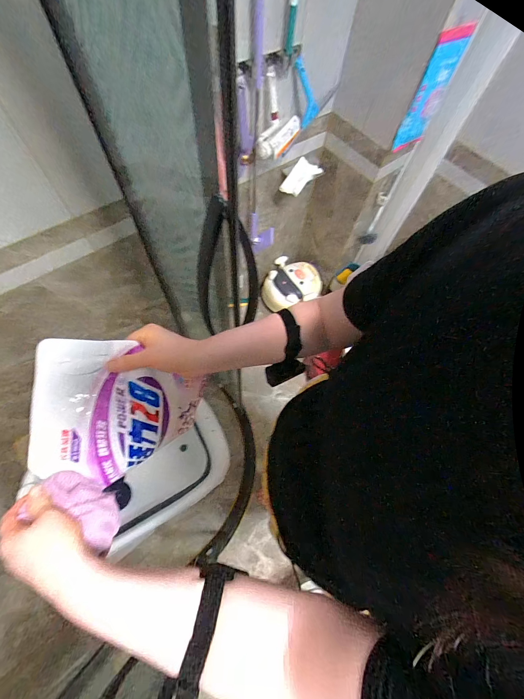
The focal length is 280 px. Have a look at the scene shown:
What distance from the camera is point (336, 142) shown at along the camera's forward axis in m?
1.094

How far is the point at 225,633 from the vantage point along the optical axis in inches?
10.01

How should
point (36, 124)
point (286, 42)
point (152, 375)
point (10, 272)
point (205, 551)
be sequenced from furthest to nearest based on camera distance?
point (205, 551) > point (286, 42) > point (10, 272) > point (36, 124) > point (152, 375)

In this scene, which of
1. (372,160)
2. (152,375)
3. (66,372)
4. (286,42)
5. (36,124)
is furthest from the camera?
(372,160)

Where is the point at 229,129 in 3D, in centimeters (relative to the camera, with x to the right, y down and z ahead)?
(-9.6, -65.4, 82.9)

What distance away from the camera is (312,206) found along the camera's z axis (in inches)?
52.96

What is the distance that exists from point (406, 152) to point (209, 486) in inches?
62.33

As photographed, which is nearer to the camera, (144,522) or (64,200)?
(64,200)

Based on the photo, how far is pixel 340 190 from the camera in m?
1.250

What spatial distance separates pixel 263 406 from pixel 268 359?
1102mm

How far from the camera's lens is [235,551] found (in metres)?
1.240

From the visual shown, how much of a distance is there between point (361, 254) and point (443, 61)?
805 mm

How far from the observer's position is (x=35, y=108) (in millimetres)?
572

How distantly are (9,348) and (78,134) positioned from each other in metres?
0.750

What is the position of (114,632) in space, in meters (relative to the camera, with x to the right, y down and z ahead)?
(-0.135, 0.258, 0.254)

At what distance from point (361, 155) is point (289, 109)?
12.77 inches

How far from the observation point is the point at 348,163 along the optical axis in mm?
1112

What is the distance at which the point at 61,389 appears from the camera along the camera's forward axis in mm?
342

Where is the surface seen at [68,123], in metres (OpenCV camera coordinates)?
(-0.426, -0.498, 0.615)

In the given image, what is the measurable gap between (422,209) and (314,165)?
1.559ft

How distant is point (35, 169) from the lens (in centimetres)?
65.4

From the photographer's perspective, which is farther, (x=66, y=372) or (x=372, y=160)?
(x=372, y=160)
